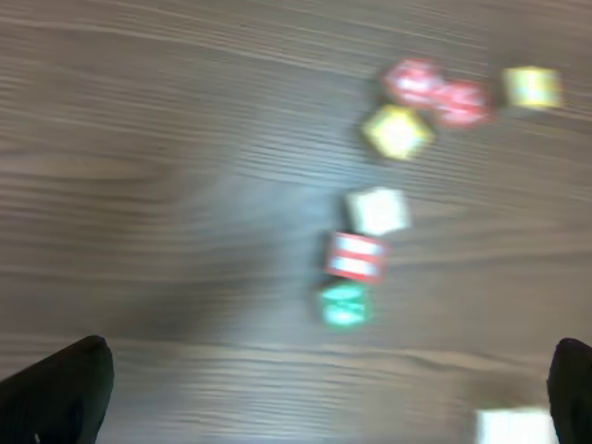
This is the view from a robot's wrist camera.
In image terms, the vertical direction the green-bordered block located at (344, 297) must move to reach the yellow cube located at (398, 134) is up.
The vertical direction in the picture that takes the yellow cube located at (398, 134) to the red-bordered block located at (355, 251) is down.
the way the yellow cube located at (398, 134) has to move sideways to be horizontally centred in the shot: left.
